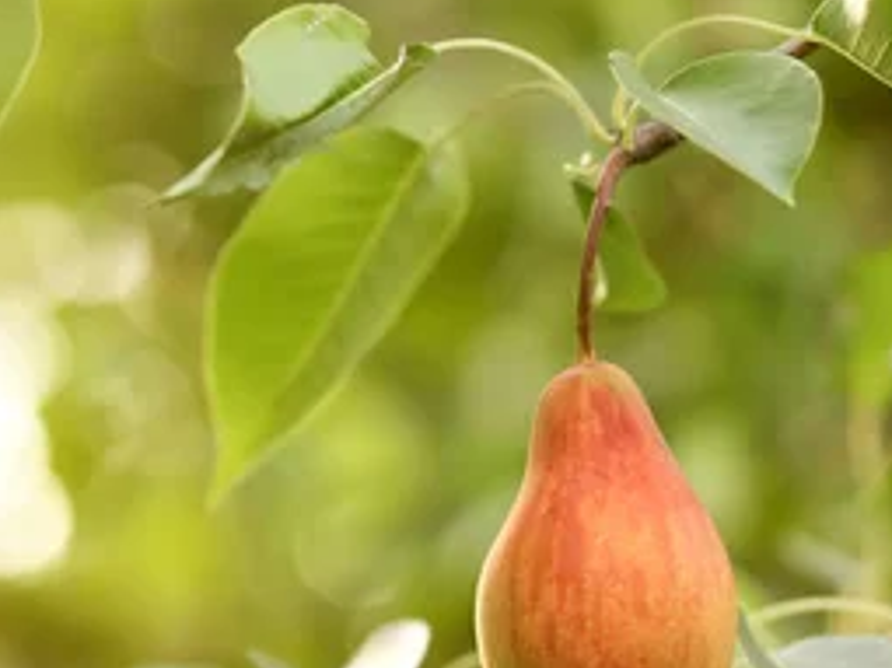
1. Give me the width of the pear stem at (596, 243), please. [inches]
0.1 inches
2. Please compare the pear stem at (596, 243) and the green leaf at (320, 285) and say which is nearer to the camera.
(1) the pear stem
(2) the green leaf
(1) the pear stem
3. Could you tell me the width of the green leaf at (320, 285)?
(1) 0.9 inches
(2) 1.7 inches
(3) 0.2 inches
(4) 0.4 inches
(2) 1.7 inches
4. Before I go further, how long is the pear stem at (596, 243)?
(1) 2.7 inches
(2) 1.7 inches
(2) 1.7 inches
5. If you measured the green leaf at (320, 285) with a tape, what would you get along its longest side?
(1) 3.9 inches
(2) 6.4 inches
(3) 10.7 inches
(1) 3.9 inches
6. what is distance of the pear at (606, 585) to the camera
(1) 58.5 inches
(2) 28.1 inches
(2) 28.1 inches
